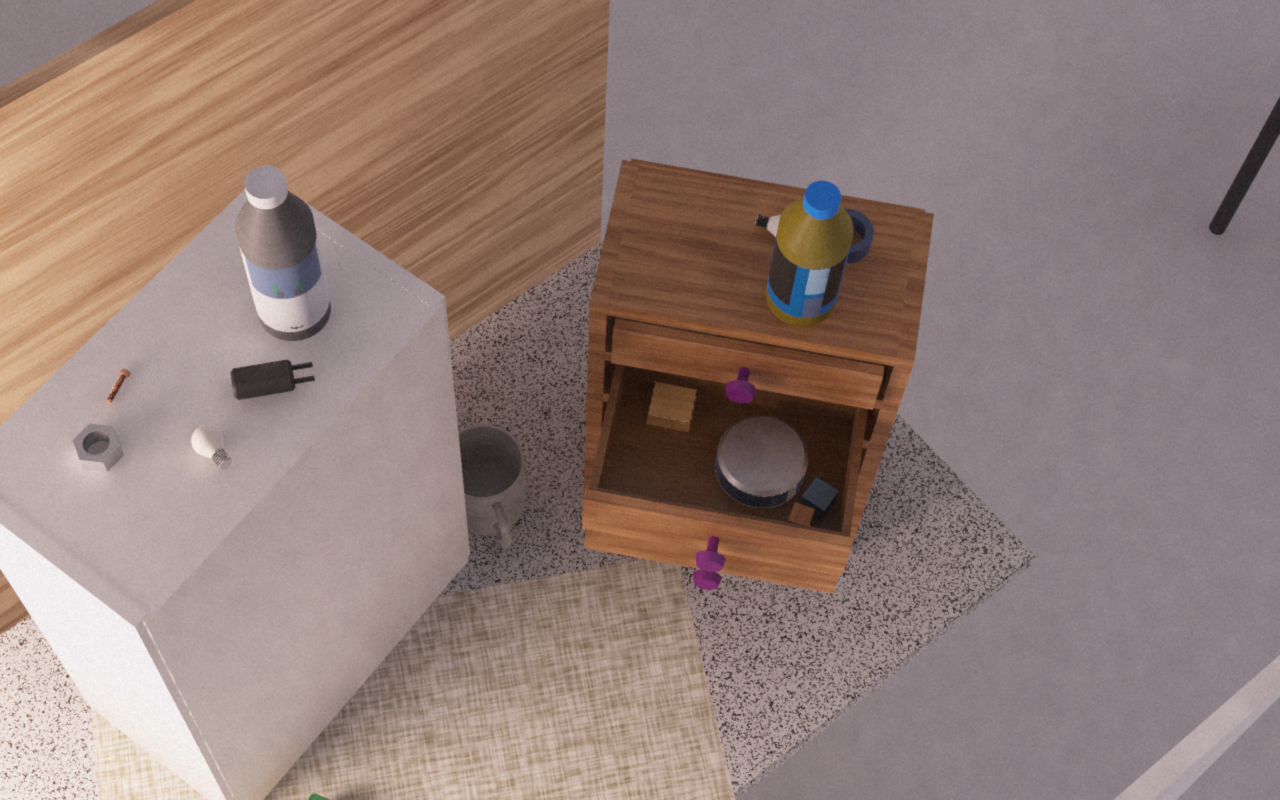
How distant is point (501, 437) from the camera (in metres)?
2.028

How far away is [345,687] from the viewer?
6.325ft

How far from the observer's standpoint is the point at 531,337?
217.2 cm

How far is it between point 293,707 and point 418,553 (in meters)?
0.191

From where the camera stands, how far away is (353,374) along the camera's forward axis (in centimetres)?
153.8

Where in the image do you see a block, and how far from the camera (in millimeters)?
[801,514], 1766 millimeters

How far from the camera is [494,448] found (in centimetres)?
205.8

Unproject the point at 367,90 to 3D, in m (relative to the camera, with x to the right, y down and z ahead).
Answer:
(-0.284, -0.322, 1.988)

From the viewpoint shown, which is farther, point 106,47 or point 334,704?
point 334,704

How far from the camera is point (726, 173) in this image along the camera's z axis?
128.44 inches

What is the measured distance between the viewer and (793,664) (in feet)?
6.557

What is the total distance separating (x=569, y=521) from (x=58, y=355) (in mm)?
561

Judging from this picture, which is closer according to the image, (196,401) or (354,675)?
(196,401)

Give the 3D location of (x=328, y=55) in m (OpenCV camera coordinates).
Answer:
(-0.310, -0.343, 1.899)

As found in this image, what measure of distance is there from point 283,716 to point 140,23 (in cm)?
65.5

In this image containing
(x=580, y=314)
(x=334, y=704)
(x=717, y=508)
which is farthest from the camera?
(x=580, y=314)

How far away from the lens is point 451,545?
195.9 centimetres

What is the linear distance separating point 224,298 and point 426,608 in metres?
0.548
